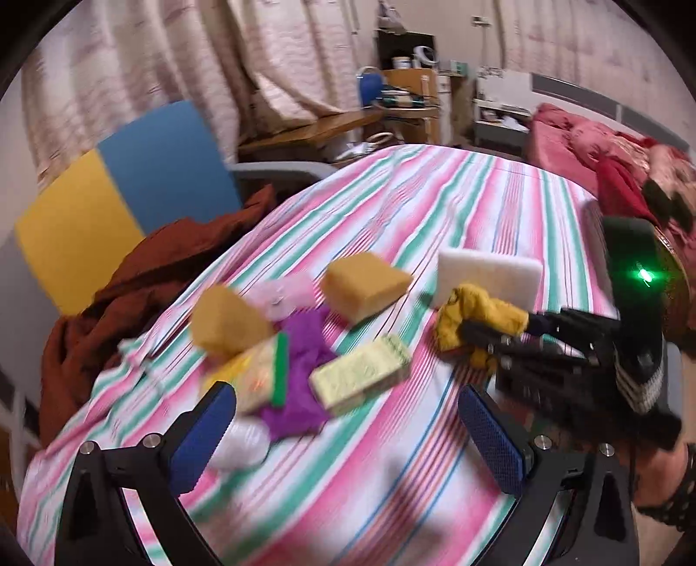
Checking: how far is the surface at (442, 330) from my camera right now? 20.3 cm
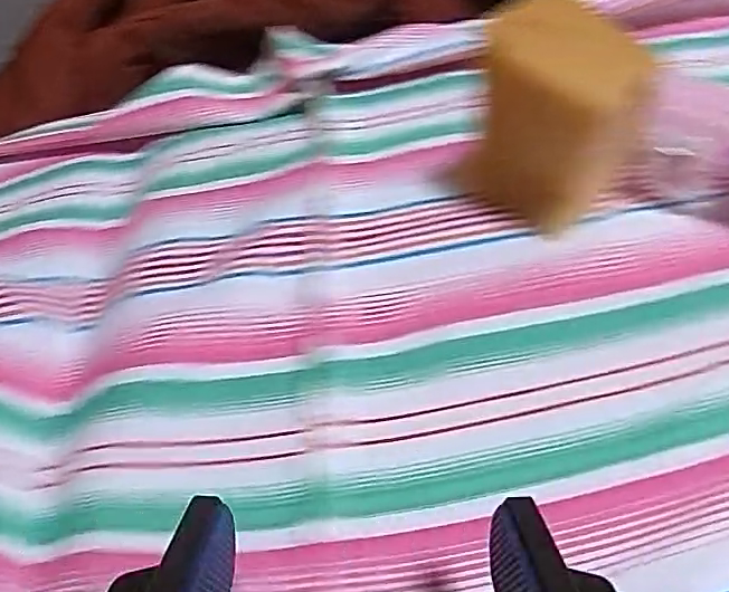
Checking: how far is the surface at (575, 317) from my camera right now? 21.4 cm
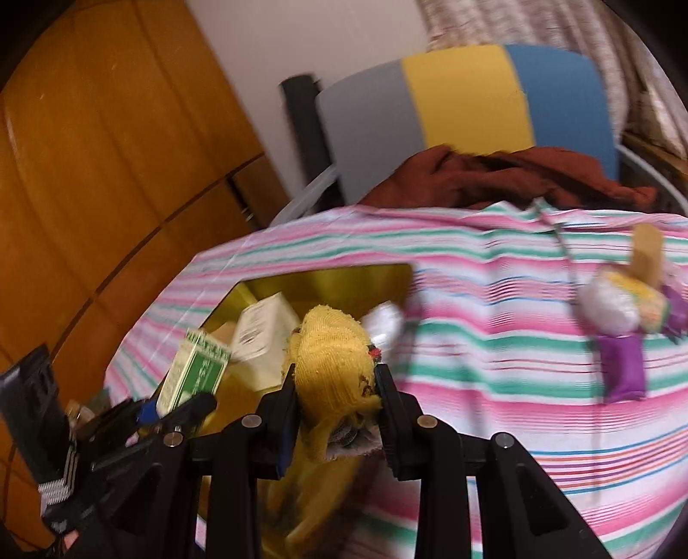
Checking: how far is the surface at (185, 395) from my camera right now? 16.3 cm
